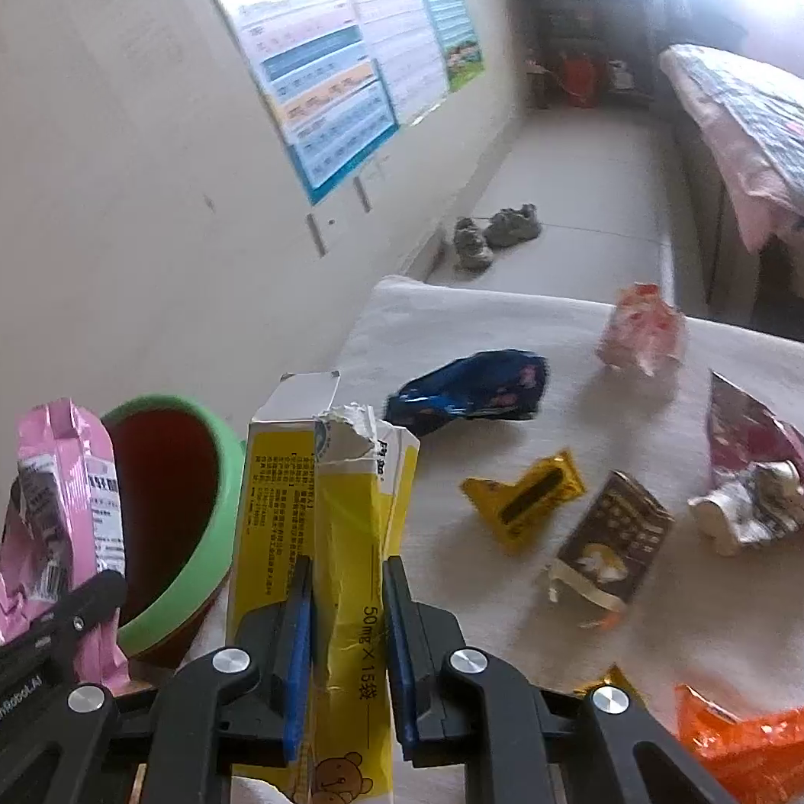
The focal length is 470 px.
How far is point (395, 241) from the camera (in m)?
0.998
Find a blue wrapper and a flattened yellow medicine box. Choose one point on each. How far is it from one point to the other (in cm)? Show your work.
Blue wrapper: at (467, 394), depth ≈ 31.1 cm
Flattened yellow medicine box: at (337, 524), depth ≈ 10.1 cm
Offset in the image plane ≈ 10.3 cm
Depth offset = 31.1 − 10.1 = 21.0 cm
Distance = √(offset in the image plane² + depth offset²) = √(10.3² + 21.0²) = 23.4 cm
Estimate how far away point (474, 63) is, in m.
1.113
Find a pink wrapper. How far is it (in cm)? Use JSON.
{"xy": [642, 329], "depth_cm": 28.4}
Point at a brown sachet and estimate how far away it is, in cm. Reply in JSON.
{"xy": [612, 547], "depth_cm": 22.6}
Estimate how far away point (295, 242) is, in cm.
74.0
